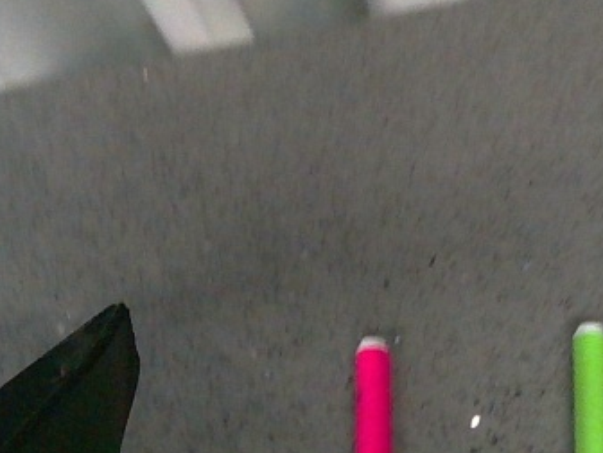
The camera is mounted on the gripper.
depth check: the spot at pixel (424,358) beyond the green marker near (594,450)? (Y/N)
Y
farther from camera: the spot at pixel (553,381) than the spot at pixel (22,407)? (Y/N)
Y
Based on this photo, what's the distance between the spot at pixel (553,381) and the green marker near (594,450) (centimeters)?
3.6 centimeters
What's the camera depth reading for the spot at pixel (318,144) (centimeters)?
41.1 centimeters
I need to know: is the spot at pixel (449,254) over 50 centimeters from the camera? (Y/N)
N
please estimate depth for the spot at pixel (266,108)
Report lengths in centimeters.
43.4 centimeters
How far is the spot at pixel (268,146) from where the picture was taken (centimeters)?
42.0 centimeters
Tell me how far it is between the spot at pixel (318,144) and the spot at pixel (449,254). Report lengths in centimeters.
10.3 centimeters
